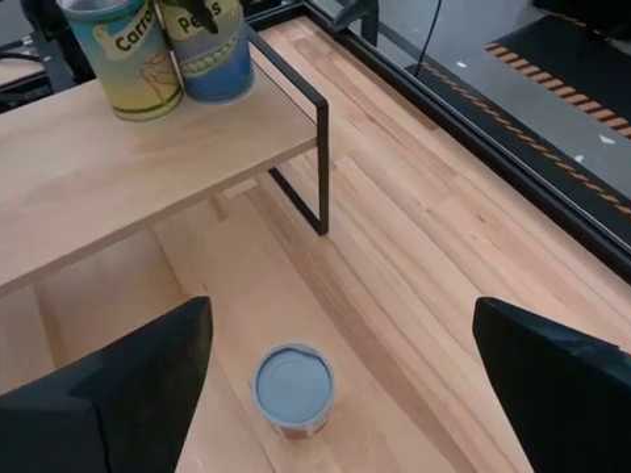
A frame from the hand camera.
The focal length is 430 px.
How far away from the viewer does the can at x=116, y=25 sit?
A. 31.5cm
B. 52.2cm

A

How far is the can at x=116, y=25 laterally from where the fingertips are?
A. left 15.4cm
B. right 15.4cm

A

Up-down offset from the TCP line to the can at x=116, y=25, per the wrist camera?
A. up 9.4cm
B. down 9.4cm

A

